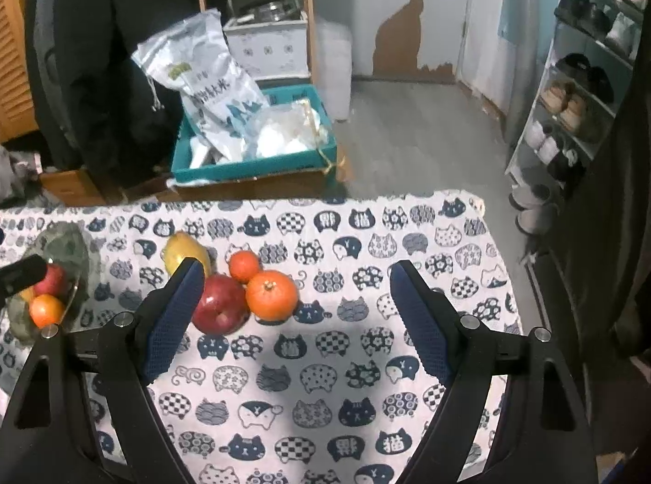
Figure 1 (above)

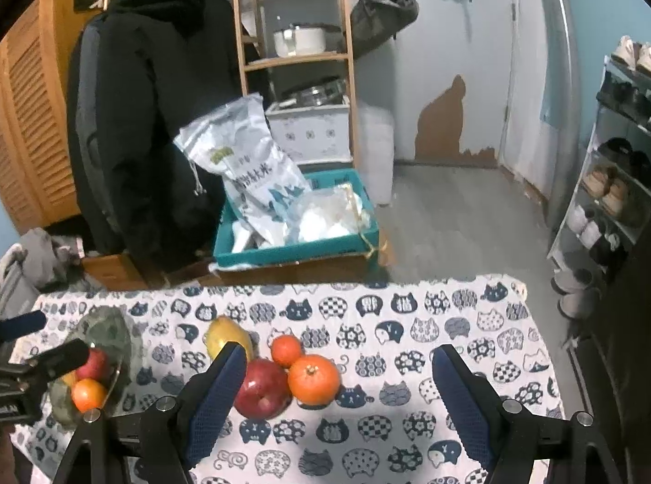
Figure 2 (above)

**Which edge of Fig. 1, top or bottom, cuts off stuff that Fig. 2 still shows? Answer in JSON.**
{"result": "top"}

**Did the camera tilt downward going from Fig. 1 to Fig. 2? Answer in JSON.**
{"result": "no"}

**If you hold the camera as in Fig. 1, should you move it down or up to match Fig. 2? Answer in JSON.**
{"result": "up"}

